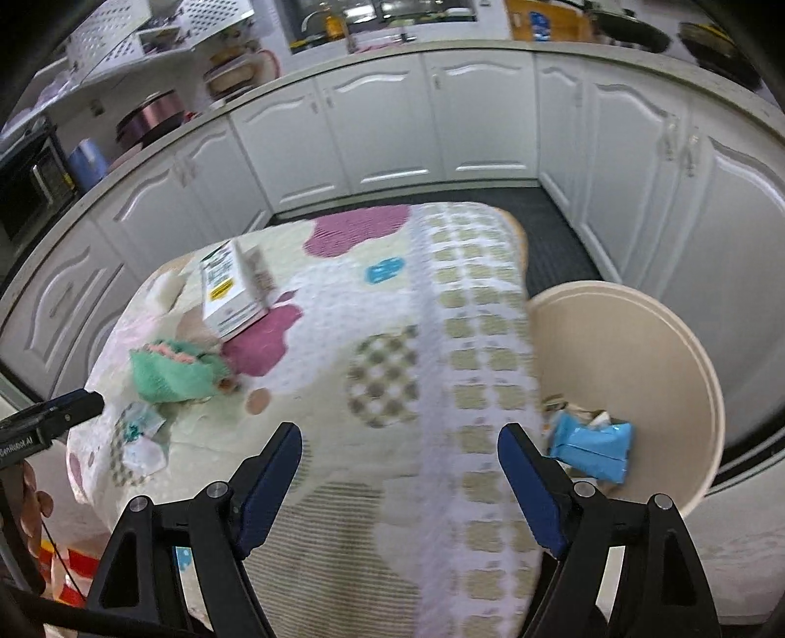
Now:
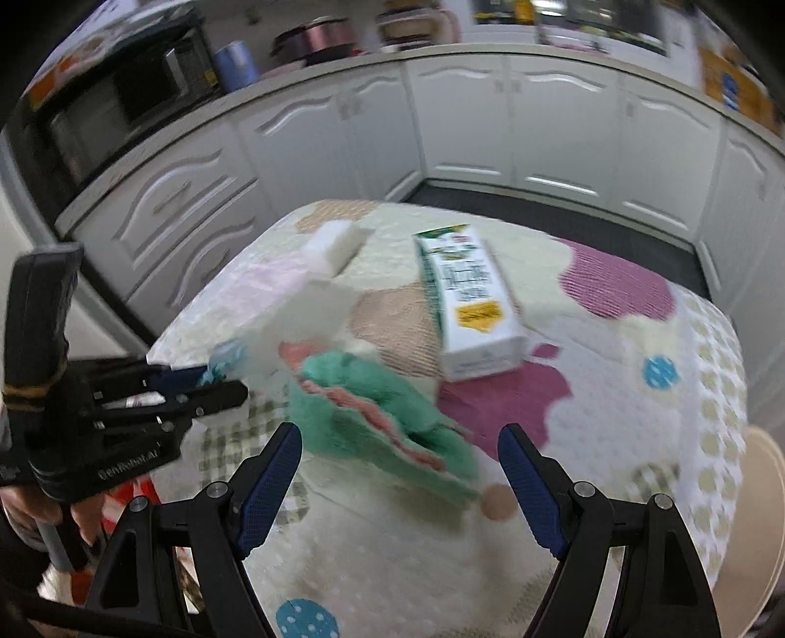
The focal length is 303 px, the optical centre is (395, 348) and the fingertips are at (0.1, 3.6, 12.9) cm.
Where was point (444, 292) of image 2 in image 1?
[206, 287]
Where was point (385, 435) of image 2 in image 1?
[166, 356]
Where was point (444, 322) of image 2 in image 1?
[205, 304]
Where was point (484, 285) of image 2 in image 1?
[228, 271]
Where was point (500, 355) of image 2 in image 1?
[240, 308]
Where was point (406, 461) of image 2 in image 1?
[177, 366]
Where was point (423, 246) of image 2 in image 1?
[202, 266]
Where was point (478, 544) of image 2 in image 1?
[247, 434]
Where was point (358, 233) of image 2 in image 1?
[181, 278]
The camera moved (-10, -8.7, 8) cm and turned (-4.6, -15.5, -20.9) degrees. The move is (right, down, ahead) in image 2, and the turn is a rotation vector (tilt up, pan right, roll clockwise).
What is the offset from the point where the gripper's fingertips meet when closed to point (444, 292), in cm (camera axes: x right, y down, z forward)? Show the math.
Same point in image 1: (206, 287)
Lens distortion: too large to triangulate
Depth by eye ≈ 17.9 cm
Right of the camera = (x - centre x) × depth / focal length = (444 - 395) × 17.9 / 303 = 2.9 cm
Down from the camera = (y - centre y) × depth / focal length = (292 - 348) × 17.9 / 303 = -3.3 cm
Offset = (right, down, depth) - fingertips = (2.9, -3.3, 17.9) - (0.1, 3.6, 12.9) = (2.8, -6.9, 5.0) cm
Between the fingers? no
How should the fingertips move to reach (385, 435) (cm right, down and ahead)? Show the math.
Same point in image 1: (166, 356)
Lens distortion: too large to triangulate
Depth by eye ≈ 12.5 cm
Right of the camera = (x - centre x) × depth / focal length = (385 - 395) × 12.5 / 303 = -0.4 cm
Down from the camera = (y - centre y) × depth / focal length = (435 - 348) × 12.5 / 303 = 3.6 cm
Offset = (right, down, depth) - fingertips = (-0.4, 3.6, 12.5) - (0.1, 3.6, 12.9) = (-0.5, 0.0, -0.4) cm
Between the fingers? yes
